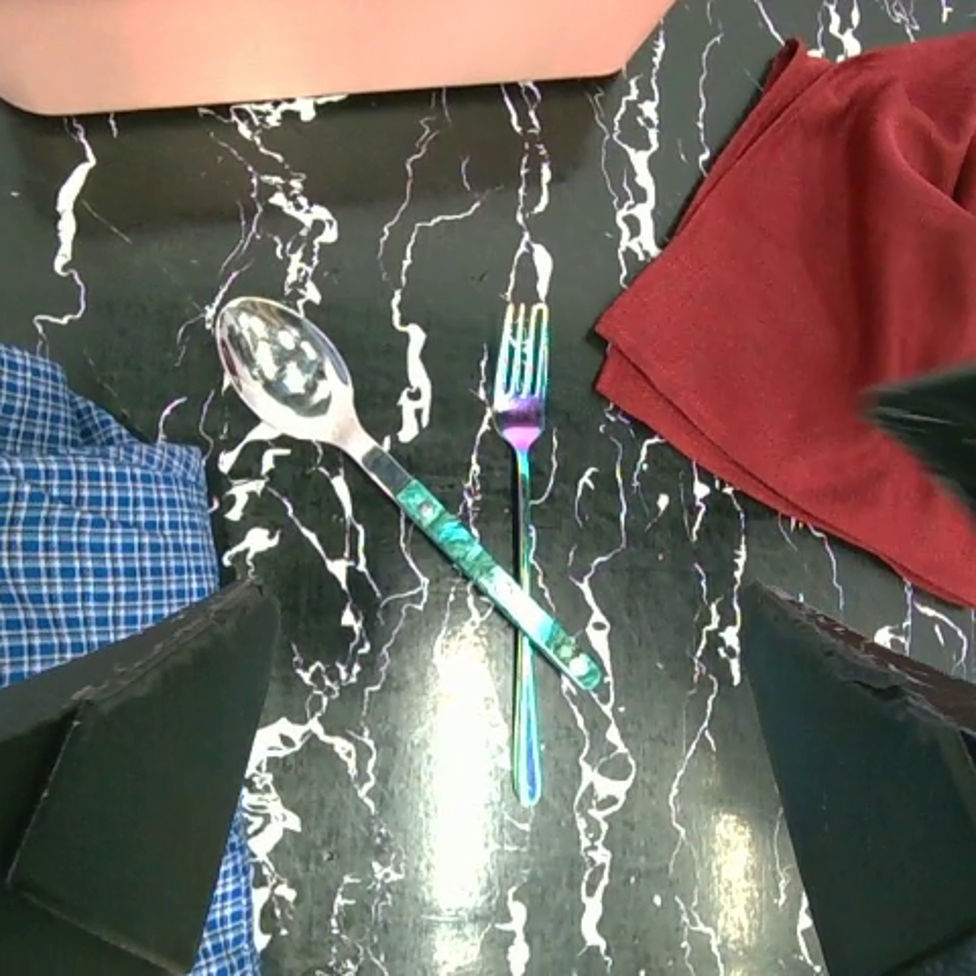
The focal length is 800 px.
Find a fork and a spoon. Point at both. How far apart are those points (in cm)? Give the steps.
Fork: pixel (523, 350), depth ≈ 35.7 cm
Spoon: pixel (283, 364), depth ≈ 30.4 cm
Offset in the image plane ≈ 9.3 cm
Depth offset = 35.7 - 30.4 = 5.3 cm
Distance = sqrt(offset in the image plane^2 + depth offset^2) = sqrt(9.3^2 + 5.3^2) = 10.7 cm
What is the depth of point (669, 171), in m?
0.397
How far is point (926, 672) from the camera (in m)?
0.101
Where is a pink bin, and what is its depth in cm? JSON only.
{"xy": [53, 55], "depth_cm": 27.5}
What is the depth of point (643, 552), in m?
0.364
